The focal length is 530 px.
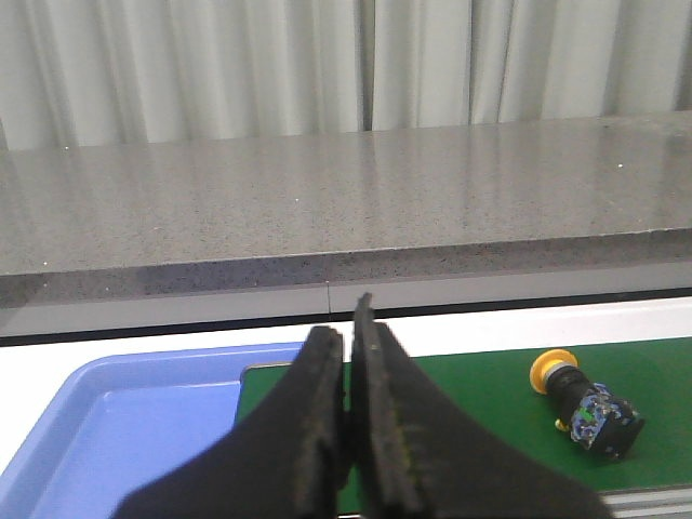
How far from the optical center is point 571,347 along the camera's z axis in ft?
1.489

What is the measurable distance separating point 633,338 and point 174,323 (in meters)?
0.508

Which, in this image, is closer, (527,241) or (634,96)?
(527,241)

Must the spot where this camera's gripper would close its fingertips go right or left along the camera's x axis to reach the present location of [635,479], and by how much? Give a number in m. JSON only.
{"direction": "right", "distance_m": 0.177}

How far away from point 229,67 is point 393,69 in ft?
1.119

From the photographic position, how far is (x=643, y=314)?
0.612 m

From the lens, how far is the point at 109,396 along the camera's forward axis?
524mm

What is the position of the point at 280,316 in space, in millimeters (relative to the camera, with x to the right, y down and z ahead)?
(-79, 93, 633)

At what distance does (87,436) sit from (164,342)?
0.147 meters

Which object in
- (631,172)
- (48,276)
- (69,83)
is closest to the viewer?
(48,276)

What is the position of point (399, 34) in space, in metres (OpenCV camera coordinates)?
(0.109, -0.422, 1.109)

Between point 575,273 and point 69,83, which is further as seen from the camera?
point 69,83

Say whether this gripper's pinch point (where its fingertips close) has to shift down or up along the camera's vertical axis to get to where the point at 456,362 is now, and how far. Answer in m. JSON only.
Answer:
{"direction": "down", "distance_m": 0.071}

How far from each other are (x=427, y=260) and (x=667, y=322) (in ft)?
0.888

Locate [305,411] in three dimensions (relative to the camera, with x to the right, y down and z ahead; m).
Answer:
(-0.006, 0.024, 0.075)

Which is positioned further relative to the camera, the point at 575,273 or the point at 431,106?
the point at 431,106

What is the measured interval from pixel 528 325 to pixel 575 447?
10.05 inches

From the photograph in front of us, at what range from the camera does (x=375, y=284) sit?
0.618 metres

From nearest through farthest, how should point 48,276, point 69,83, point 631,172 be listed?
1. point 48,276
2. point 631,172
3. point 69,83

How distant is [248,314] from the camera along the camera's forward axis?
0.630 m

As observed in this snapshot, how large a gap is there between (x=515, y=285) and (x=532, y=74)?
2.309 ft

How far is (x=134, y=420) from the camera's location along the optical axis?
0.494 metres

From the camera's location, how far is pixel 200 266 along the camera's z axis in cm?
59.4

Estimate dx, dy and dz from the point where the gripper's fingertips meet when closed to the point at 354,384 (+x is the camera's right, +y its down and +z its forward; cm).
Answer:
(0.2, -0.3, -0.6)

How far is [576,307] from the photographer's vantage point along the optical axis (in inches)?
24.87

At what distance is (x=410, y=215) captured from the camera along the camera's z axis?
2.253ft

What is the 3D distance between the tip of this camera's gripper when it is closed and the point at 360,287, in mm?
504
